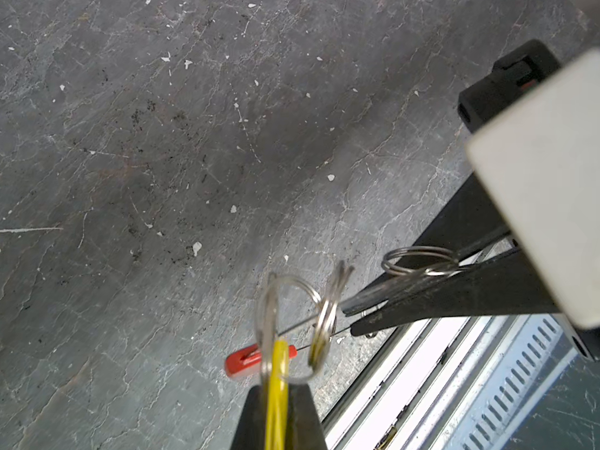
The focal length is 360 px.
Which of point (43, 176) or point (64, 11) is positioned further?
point (64, 11)

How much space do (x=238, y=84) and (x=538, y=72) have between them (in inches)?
13.40

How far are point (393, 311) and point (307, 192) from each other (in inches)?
10.40

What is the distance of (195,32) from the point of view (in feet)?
1.338

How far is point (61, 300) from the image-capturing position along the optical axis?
32.4cm

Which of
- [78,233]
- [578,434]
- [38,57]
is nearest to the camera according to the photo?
[78,233]

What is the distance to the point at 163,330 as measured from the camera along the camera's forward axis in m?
0.336

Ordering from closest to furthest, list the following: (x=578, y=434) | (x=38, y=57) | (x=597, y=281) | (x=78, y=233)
1. (x=597, y=281)
2. (x=78, y=233)
3. (x=38, y=57)
4. (x=578, y=434)

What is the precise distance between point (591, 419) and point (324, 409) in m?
0.276

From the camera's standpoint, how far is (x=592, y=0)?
0.563 m

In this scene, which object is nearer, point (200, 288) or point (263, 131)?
point (200, 288)

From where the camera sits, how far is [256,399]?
0.090 m

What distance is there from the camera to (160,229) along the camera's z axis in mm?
354

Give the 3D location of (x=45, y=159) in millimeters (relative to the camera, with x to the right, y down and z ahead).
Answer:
(-256, -61, 345)

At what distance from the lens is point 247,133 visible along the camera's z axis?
0.394 metres

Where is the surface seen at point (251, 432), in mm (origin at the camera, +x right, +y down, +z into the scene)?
(-11, 41, 81)

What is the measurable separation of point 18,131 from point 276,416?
40.6cm

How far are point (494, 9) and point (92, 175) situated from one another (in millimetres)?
556

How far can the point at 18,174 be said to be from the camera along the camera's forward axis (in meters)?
0.337

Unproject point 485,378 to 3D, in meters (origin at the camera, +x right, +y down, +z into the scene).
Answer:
(0.184, 0.142, 0.387)

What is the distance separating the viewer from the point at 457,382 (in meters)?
0.382

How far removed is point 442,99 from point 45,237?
1.521 ft

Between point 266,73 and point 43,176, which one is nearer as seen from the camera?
point 43,176
